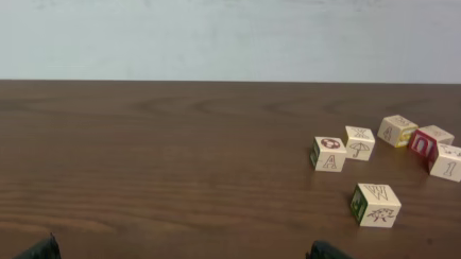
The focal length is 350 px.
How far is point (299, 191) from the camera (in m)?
0.371
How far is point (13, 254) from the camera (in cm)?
29.2
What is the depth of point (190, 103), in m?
0.542
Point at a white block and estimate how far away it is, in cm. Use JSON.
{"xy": [359, 135], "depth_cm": 41.7}
